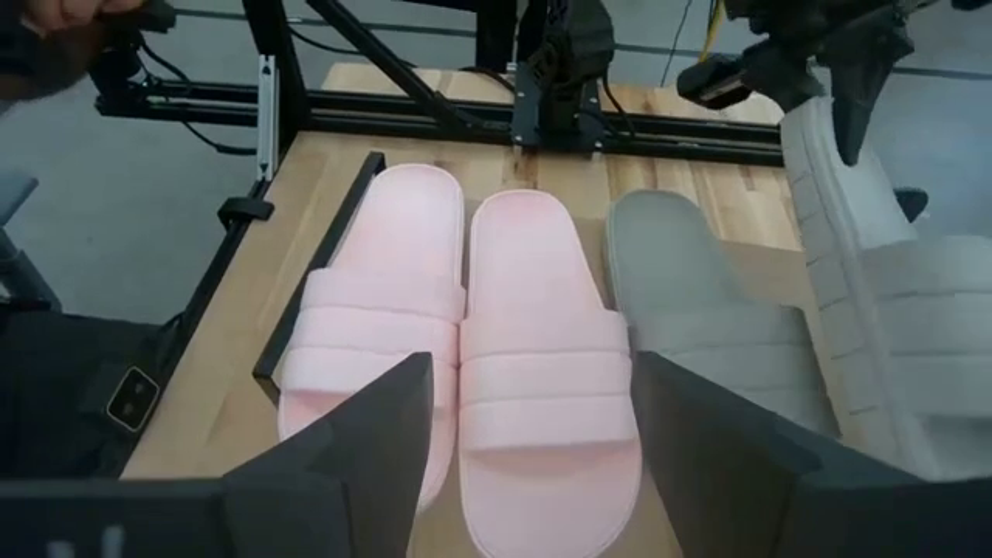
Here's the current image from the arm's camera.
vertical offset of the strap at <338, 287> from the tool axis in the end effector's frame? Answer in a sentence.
Move the gripper 0.042 m down.
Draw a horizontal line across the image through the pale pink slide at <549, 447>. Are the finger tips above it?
Yes.
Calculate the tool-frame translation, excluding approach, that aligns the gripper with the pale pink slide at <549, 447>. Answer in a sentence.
Slide 0.017 m right and 0.104 m down.
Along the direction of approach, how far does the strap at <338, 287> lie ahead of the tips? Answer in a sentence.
It's 0.156 m.
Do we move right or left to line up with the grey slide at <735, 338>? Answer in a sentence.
For the grey slide at <735, 338>, it's right.
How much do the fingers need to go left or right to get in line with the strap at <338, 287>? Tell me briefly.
Roughly 0.093 m left.
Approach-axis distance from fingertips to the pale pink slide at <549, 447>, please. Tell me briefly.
0.103 m.
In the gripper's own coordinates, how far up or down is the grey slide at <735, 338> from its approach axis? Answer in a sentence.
You'd move 0.072 m down.
